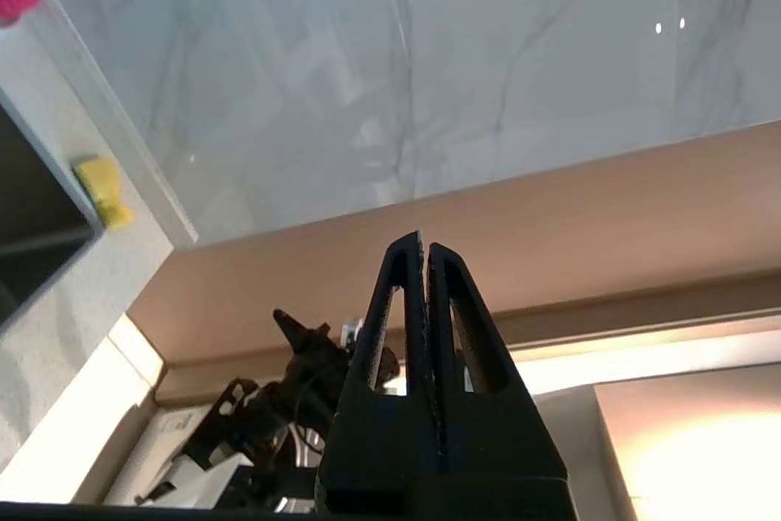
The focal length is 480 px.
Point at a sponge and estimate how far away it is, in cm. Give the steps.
Location: (103, 192)
Opposite edges: (90, 159), (127, 225)
Apparent size = √((127 − 90)² + (225 − 159)²) = 76 px
Actual size ≈ 10.5 cm
Distance = focal length × actual size ÷ apparent size = 480 × 10.5 ÷ 76 = 66.3 cm
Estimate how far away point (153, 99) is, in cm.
69.1
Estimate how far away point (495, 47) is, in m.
0.595
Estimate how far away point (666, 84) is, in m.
0.578
